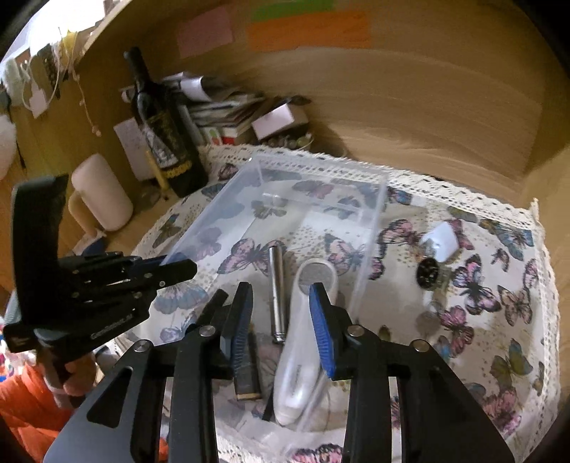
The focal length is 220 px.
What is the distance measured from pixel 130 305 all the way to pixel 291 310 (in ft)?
0.411

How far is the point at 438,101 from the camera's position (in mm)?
223

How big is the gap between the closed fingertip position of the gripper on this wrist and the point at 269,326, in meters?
0.085

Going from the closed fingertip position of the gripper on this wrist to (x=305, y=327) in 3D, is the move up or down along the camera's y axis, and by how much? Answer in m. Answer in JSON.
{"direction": "down", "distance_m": 0.036}

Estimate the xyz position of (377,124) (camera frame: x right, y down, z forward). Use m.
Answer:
(0.165, -0.188, 0.309)

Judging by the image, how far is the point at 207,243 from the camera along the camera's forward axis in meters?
0.278

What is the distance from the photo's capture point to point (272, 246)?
0.778 ft

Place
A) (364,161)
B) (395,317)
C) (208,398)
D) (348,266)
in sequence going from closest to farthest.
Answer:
(208,398) → (395,317) → (348,266) → (364,161)

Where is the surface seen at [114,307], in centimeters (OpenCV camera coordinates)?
(-10.0, 4.3, 10.1)

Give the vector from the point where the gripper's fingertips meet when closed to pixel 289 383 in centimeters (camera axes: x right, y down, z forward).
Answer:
(0.7, 7.5, 1.2)

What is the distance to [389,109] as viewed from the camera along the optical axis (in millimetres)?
279

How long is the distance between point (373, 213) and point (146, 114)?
363 millimetres

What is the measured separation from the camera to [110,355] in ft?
0.591

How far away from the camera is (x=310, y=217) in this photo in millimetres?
280

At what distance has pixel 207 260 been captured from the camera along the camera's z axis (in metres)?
0.261

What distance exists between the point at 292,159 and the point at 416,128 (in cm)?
21.8

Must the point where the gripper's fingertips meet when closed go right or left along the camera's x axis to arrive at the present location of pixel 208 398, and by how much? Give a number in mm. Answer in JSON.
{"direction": "left", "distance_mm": 22}

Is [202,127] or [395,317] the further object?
[202,127]

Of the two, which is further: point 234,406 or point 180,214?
point 180,214

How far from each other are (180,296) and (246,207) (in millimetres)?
153

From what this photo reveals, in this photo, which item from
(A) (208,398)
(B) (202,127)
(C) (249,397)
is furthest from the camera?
(B) (202,127)

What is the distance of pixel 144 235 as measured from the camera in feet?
1.092

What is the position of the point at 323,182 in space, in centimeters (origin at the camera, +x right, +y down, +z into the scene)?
(6.4, -7.8, 31.0)

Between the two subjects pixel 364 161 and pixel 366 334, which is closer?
pixel 366 334

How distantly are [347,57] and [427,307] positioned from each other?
1.169 feet

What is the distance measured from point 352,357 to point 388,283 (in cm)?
16.3

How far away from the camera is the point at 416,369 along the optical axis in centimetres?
5.4
